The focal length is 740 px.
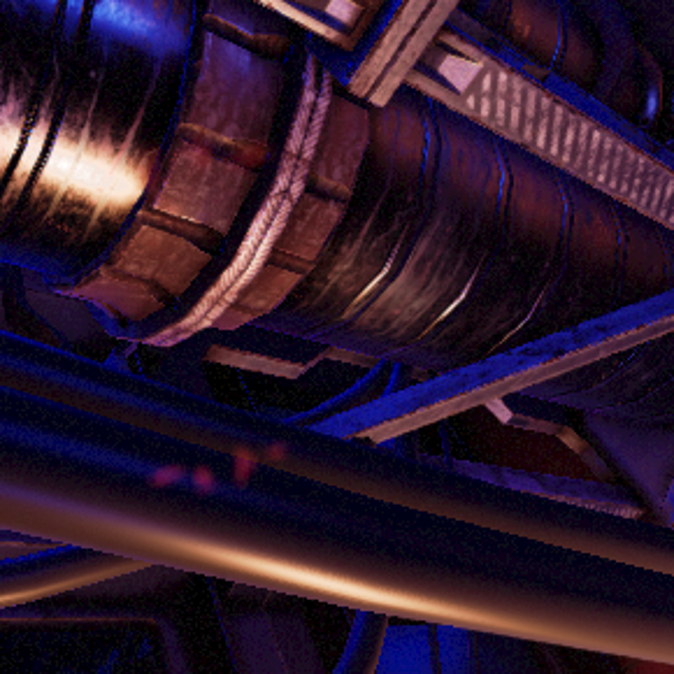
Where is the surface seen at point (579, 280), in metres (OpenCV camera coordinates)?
(1.13, -0.28, 3.91)

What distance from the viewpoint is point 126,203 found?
2.40m

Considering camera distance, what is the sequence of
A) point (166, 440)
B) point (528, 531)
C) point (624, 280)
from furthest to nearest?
point (624, 280), point (528, 531), point (166, 440)

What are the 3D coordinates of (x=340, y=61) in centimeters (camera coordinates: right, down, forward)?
(-1, -82, 227)

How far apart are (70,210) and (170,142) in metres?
0.40

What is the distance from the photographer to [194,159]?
2370 mm

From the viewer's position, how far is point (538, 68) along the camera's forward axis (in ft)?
16.0

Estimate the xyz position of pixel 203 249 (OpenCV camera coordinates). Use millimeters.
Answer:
(-484, -306, 2569)

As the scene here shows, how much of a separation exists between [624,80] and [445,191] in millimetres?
3932

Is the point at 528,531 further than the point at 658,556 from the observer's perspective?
No

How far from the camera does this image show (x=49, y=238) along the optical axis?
241cm

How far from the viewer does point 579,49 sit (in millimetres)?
6446

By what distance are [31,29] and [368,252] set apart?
154 centimetres

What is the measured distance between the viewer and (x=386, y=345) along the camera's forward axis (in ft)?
12.1

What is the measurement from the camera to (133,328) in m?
2.93

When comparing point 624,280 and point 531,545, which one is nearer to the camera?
point 531,545

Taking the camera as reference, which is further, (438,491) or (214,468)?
(438,491)

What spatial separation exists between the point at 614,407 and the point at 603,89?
2.76m

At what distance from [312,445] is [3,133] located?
1.30m

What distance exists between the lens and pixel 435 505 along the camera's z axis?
6.21ft

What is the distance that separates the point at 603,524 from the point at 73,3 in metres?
2.16

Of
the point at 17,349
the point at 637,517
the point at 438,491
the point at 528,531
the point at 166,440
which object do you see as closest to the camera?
the point at 166,440

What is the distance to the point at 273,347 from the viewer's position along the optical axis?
4.42 metres
